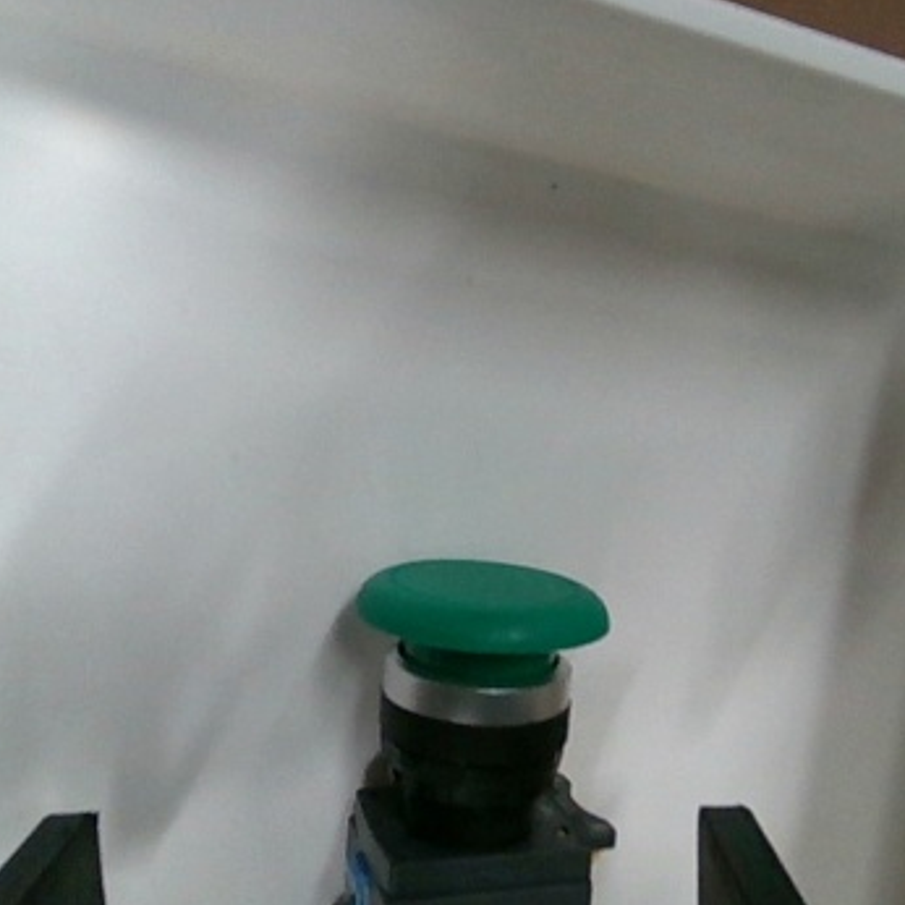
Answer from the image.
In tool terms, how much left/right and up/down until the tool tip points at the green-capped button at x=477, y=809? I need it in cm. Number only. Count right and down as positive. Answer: [1.2, -0.6]
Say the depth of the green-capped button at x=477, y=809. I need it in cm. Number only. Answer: 15.7
